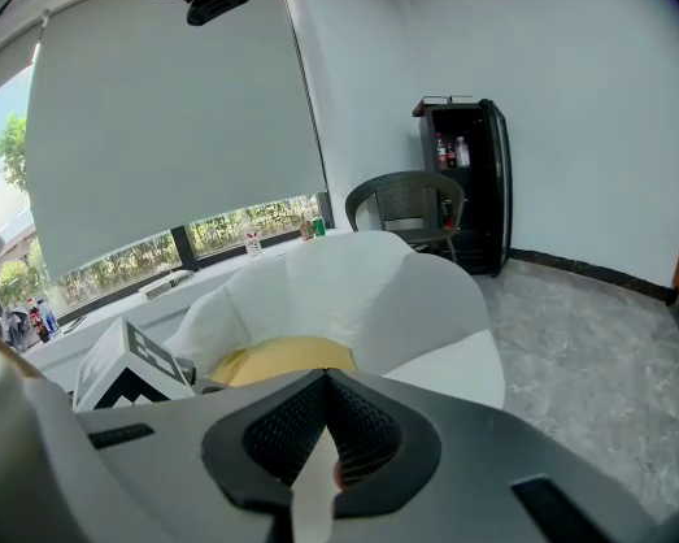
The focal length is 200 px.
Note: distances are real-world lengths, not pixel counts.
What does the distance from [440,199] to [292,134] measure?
0.97m

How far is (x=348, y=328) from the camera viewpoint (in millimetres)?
527

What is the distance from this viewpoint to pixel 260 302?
64.3 cm

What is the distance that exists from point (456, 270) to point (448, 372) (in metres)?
0.21

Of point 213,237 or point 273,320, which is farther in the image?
point 213,237

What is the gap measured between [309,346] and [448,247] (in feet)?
2.01

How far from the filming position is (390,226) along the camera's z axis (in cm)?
110.0

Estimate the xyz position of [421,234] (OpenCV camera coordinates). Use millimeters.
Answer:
(351, -158, 806)

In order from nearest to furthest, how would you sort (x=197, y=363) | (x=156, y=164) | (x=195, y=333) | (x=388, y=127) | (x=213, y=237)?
(x=197, y=363)
(x=195, y=333)
(x=156, y=164)
(x=213, y=237)
(x=388, y=127)

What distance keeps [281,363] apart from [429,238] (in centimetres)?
63.6

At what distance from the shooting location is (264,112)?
89.4cm

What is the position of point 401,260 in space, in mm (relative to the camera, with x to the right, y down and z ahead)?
(167, -30, 515)

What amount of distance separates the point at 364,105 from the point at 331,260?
1.04 m

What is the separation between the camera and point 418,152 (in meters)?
1.32

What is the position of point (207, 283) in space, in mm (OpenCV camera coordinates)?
(-575, 53, 745)

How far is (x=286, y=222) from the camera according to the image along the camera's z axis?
4.110ft

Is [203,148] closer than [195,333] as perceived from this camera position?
No

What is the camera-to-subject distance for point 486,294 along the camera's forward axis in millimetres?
973

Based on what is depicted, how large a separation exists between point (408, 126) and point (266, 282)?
1444mm

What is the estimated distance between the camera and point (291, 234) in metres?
1.22

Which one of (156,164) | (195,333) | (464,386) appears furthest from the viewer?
(156,164)

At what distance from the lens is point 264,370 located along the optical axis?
1.440 ft

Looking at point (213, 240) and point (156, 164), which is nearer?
point (156, 164)
